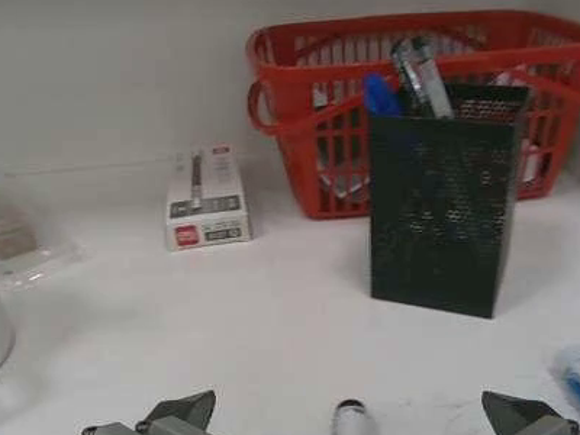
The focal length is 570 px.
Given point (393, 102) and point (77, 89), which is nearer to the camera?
point (393, 102)

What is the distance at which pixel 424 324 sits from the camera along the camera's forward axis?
12.01 inches

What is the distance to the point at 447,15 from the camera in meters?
0.512

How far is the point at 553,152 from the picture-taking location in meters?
0.405

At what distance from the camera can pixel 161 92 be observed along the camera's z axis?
537 millimetres

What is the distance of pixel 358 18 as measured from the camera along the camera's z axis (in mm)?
518

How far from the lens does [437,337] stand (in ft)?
0.964

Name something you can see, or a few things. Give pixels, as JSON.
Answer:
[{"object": "black mesh pen holder", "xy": [442, 193]}]

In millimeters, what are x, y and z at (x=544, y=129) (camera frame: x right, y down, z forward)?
(178, -62, 394)

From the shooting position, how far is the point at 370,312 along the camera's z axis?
0.318 meters

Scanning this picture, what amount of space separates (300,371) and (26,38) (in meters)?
0.398

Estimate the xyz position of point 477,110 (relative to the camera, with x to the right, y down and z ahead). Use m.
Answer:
(0.109, -0.061, 0.328)

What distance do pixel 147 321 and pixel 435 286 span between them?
0.166m

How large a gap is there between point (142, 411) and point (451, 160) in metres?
0.190

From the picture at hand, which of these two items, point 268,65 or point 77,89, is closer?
point 268,65

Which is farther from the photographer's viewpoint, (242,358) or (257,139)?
(257,139)

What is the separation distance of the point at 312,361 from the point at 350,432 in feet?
0.210

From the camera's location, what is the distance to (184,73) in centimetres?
53.1
